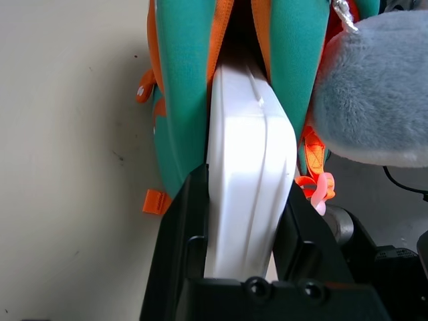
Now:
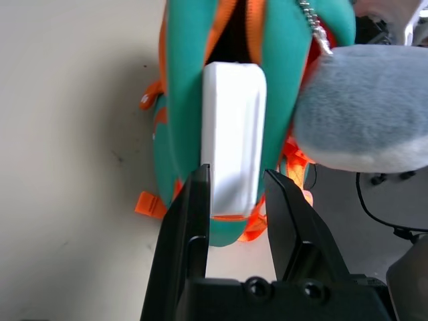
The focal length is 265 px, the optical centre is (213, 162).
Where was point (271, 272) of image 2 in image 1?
hidden
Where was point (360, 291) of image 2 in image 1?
on the gripper
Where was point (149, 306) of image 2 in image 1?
on the gripper
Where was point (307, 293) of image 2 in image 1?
on the gripper
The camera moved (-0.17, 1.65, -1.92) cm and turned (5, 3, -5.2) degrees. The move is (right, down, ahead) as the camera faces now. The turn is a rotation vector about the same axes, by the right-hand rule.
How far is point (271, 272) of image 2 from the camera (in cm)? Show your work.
Match in image 1: hidden, so can't triangulate
Depth ≈ 29.8 cm
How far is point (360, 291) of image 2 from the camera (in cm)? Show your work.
Match in image 1: it moves with the camera, so can't triangulate
Depth ≈ 6.2 cm
